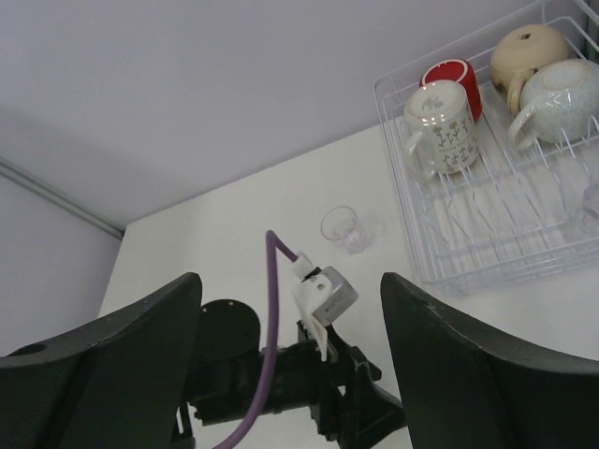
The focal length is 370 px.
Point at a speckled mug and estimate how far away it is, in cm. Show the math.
Pixel: (560, 97)
Opposite edges: (553, 64), (553, 142)
Span in pixels = 142 - 64 = 78 px
Physical span ~ 10.3 cm
Depth = focal length * physical span / span in pixels = 370 * 10.3 / 78 = 48.9 cm
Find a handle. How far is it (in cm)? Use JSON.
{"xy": [522, 117], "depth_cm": 48.8}
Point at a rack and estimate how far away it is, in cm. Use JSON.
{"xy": [489, 224], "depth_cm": 53.4}
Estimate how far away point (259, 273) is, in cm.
71.7
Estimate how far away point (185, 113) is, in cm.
74.9
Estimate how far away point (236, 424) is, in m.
0.581
